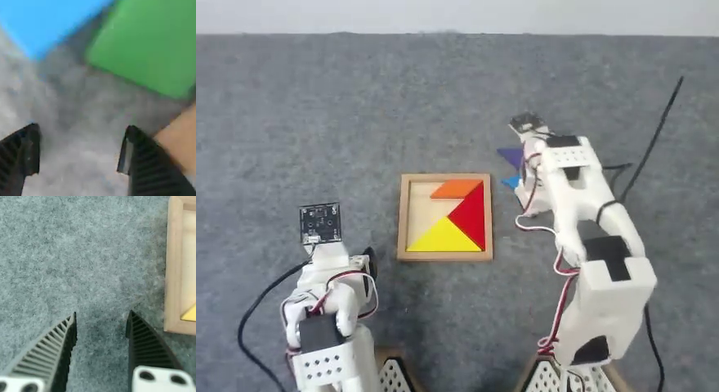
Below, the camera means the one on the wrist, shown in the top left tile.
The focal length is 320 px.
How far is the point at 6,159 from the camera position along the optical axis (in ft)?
0.35

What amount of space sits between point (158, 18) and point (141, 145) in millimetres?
46

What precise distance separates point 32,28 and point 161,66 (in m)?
0.04

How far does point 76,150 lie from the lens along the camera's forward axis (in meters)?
0.13

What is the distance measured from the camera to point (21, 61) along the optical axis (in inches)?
4.26

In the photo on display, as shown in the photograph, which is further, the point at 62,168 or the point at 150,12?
the point at 62,168

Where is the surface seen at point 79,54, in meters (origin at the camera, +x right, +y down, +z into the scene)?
(-0.006, -0.015, 0.108)

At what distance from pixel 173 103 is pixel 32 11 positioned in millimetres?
62

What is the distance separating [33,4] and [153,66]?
0.139 ft

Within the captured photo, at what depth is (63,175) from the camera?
0.13 m

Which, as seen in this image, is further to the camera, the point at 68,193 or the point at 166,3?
the point at 68,193

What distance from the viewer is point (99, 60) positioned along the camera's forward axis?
102 mm

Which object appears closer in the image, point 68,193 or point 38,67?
point 38,67

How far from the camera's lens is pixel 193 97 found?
120 millimetres

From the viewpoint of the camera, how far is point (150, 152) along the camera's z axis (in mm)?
115

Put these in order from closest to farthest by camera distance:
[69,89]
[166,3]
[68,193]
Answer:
[166,3] → [69,89] → [68,193]

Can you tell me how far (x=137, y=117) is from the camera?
0.12 m

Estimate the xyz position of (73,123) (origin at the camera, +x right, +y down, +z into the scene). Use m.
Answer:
(-0.009, 0.010, 0.121)

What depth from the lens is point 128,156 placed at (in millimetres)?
118

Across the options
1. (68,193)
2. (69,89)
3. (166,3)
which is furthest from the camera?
(68,193)

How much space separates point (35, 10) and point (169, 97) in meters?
0.06

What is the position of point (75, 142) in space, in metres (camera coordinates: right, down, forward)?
(-0.009, 0.018, 0.125)

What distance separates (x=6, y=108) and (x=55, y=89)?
2.0cm
